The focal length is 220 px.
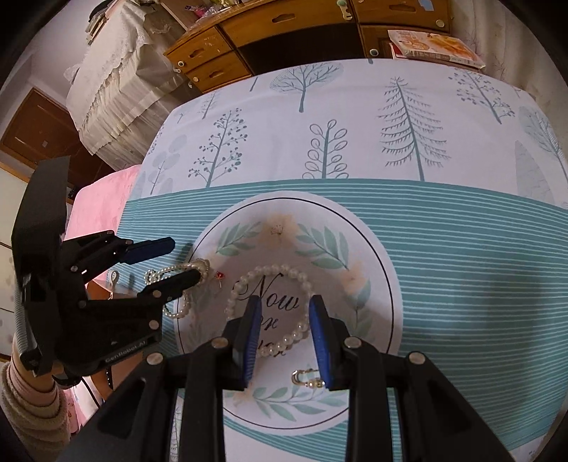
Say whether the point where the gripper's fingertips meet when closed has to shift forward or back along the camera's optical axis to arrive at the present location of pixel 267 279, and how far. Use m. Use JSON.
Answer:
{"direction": "forward", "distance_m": 0.036}

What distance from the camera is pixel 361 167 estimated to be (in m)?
0.159

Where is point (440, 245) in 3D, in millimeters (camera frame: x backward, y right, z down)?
(-121, 106, 0)

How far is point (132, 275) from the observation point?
0.244 m

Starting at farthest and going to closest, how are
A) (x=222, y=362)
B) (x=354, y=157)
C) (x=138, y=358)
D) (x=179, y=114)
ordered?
(x=179, y=114) > (x=138, y=358) > (x=354, y=157) > (x=222, y=362)

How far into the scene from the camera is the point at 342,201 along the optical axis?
158mm

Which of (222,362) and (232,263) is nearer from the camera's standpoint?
(222,362)

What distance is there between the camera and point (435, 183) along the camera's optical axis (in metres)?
0.131

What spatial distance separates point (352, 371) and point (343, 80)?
0.272 meters

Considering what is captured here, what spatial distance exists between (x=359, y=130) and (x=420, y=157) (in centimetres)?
6.0

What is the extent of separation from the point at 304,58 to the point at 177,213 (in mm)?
879

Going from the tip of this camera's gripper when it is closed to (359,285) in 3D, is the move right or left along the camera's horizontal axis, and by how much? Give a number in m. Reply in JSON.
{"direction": "right", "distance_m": 0.049}

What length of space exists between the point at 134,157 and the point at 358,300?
6.424 ft

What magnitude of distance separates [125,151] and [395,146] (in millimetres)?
1930

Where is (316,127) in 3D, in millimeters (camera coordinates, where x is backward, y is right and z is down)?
(-187, 30, -114)

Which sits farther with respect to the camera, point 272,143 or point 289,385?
point 272,143

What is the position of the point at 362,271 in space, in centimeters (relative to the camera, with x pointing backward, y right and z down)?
(-13.9, 5.2, 1.8)

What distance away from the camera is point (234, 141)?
0.742 feet

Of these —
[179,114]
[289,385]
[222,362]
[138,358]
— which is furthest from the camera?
[179,114]

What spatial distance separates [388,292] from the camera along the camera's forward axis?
0.129 m

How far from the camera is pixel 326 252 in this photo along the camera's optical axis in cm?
15.3

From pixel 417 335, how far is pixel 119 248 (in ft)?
0.808

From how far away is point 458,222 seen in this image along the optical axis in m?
0.118

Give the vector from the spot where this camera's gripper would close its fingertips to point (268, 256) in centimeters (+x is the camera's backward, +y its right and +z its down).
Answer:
(-4.0, -1.4, -2.7)

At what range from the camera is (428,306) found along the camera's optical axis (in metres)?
0.115

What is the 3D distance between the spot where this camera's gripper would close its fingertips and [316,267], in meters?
0.037
